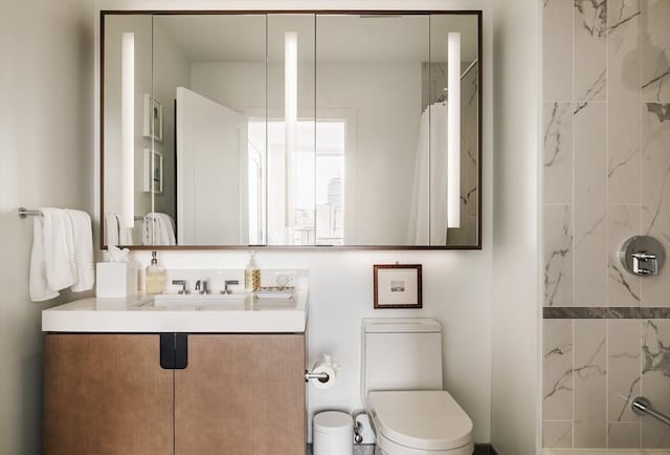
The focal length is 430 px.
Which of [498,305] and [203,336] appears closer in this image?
[203,336]

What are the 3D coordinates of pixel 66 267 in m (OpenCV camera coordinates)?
(-1.02, 0.15, 1.61)

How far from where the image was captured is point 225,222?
1922 millimetres

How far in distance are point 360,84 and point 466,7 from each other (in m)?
0.63

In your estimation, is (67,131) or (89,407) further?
(67,131)

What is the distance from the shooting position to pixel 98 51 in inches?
77.8

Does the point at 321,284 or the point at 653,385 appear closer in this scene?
the point at 653,385

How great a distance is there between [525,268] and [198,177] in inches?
56.1

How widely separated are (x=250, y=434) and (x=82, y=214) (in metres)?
1.11

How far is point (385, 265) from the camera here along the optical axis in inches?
77.3

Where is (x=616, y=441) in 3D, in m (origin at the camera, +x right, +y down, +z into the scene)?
(1.00, 0.76, 1.50)

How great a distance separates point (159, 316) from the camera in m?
1.51

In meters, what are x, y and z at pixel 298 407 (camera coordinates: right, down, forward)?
(-0.13, 0.64, 1.51)

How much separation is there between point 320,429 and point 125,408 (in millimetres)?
770

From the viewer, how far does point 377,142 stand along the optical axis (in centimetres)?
193

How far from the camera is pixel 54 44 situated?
1.71 meters

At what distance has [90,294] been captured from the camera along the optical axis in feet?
6.39

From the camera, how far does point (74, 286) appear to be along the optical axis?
1.71m

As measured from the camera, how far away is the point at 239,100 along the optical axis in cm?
191

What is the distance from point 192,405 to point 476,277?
1338mm

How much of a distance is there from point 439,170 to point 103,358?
1.53 m
